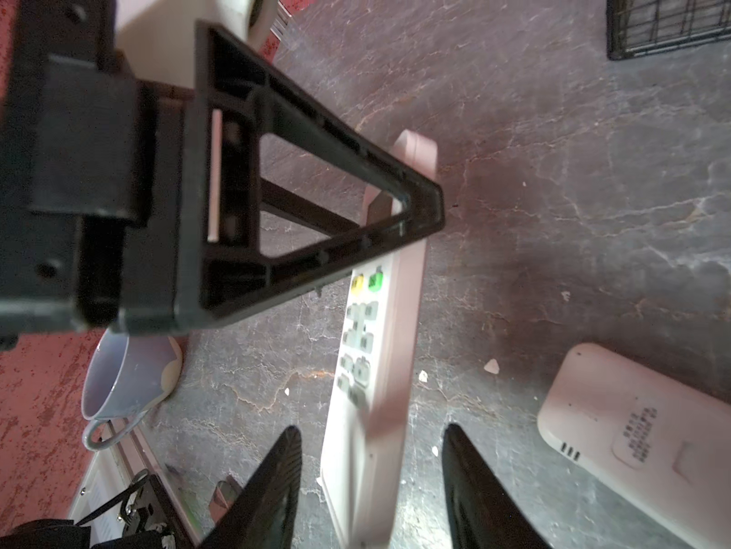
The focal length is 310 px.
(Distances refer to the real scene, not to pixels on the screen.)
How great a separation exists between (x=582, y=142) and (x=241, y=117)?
223 mm

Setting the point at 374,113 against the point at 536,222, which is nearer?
the point at 536,222

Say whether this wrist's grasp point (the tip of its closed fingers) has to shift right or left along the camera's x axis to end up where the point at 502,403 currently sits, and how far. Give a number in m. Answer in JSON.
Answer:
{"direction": "right", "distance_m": 0.083}

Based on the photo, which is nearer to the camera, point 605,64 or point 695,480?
point 695,480

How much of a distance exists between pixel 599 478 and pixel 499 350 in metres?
0.07

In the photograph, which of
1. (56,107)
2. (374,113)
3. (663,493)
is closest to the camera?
(56,107)

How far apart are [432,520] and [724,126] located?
10.41 inches

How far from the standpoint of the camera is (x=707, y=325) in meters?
0.15

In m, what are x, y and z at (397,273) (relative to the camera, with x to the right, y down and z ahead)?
(0.010, 0.000, 0.099)

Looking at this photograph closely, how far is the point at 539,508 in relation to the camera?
6.42 inches

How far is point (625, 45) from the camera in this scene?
201 mm

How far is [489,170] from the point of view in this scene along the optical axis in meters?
0.24

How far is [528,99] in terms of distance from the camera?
235 mm

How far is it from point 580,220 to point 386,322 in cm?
16.4

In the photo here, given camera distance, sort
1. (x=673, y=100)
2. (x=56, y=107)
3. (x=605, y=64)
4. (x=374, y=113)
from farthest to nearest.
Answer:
(x=374, y=113), (x=605, y=64), (x=673, y=100), (x=56, y=107)

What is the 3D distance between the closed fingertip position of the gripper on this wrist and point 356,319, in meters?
0.04

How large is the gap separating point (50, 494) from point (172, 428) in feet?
0.95

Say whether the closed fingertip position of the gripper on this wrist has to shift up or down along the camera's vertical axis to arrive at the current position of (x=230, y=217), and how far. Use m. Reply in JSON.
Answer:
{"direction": "up", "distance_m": 0.061}

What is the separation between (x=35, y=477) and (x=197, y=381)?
0.33 metres

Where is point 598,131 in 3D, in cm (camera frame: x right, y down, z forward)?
(15.3, -8.8, 19.9)

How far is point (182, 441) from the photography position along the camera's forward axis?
377mm

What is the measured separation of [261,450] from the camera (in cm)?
29.5

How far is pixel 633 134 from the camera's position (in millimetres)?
186

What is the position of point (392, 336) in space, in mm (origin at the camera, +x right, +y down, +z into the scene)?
(8, 18, 95)

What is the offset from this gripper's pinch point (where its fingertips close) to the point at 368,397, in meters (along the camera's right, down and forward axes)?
(0.001, -0.013, 0.000)

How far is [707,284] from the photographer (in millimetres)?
150

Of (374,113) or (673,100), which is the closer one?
(673,100)
